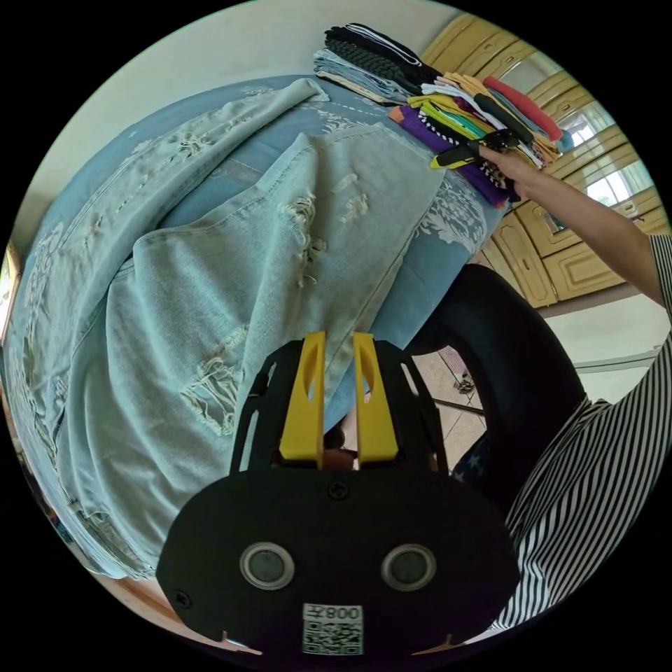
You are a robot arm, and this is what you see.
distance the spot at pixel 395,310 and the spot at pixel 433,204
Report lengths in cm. Roughly 30 cm.
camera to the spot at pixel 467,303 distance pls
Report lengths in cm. Roughly 35 cm.
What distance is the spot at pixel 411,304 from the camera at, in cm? Roughly 28 cm.
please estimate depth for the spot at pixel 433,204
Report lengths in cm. Roughly 35 cm.
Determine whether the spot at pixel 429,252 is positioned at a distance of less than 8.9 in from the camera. Nope.
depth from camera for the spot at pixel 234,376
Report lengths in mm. Roughly 177 mm.
